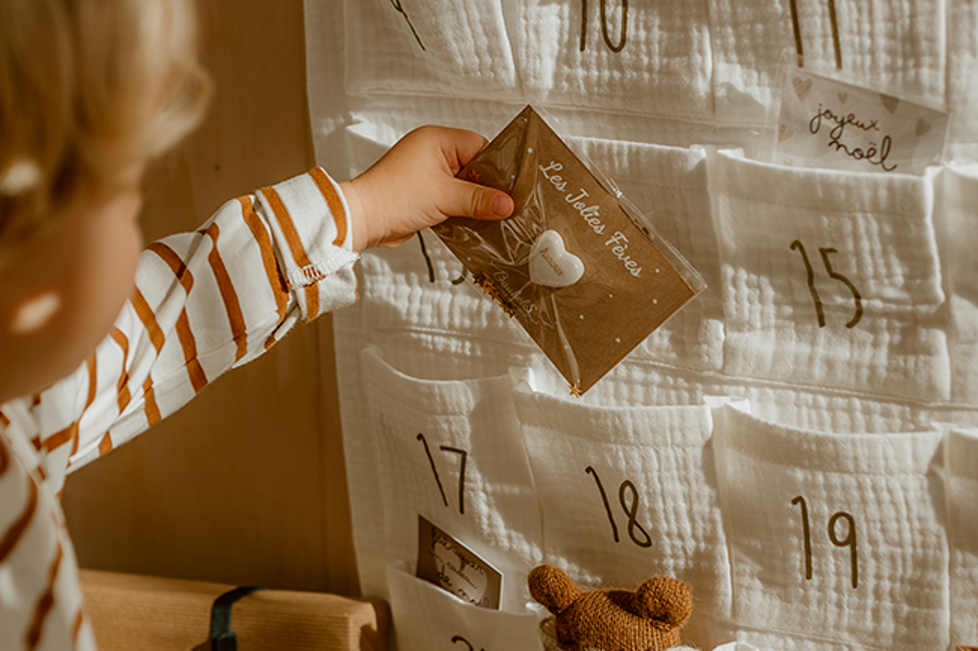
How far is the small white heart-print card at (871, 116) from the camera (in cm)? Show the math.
Edge pixels: (779, 113), (944, 141)
Physical size ≈ 9.4 cm
Size in the image = √((944 - 779)² + (141 - 113)²) = 167 px
Focal length ≈ 1480 px
Distance from the camera = focal length · physical size / size in the image = 1480 · 9.4 / 167 = 83.3 cm
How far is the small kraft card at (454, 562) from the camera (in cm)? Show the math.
Edge pixels: (417, 544), (499, 602)
Physical size ≈ 7.1 cm
Size in the image = √((499 - 417)² + (602 - 544)²) = 100 px
Distance from the camera = focal length · physical size / size in the image = 1480 · 7.1 / 100 = 105.1 cm
